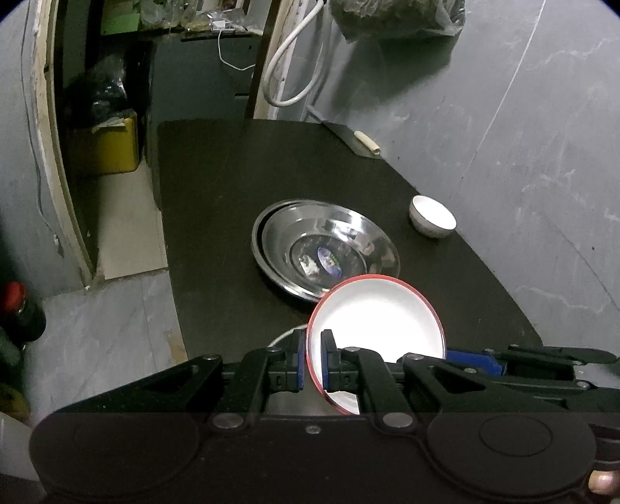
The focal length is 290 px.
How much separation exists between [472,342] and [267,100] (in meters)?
0.763

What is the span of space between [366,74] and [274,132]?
0.300 meters

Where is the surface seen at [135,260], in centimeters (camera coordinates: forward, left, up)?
(111.8, 79.3, 1.8)

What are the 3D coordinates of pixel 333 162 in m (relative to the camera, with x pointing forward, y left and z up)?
(0.542, -0.040, 0.200)

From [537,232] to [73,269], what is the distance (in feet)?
4.665

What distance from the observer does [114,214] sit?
49.47 inches

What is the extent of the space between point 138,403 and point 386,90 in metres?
0.716

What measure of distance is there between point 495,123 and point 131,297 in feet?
4.236

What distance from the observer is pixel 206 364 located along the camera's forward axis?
9.0 centimetres

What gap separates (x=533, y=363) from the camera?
0.142 metres

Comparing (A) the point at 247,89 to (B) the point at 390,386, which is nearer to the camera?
(B) the point at 390,386

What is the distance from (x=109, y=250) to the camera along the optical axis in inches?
43.54

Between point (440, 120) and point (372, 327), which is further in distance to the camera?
point (440, 120)

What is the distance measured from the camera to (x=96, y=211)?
1.228 metres

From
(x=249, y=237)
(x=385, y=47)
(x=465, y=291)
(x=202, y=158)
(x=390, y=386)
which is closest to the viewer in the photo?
(x=390, y=386)

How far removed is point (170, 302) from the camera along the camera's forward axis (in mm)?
1059

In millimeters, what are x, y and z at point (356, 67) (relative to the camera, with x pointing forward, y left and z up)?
(634, -116, 525)

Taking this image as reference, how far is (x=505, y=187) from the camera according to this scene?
398 mm

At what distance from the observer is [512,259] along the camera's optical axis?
0.410m

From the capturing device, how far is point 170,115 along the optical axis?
3.318 ft

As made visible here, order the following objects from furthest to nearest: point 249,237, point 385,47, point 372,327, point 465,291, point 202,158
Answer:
point 385,47 → point 202,158 → point 465,291 → point 249,237 → point 372,327

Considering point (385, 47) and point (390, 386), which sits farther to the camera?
point (385, 47)

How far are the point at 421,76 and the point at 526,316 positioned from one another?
0.514 metres
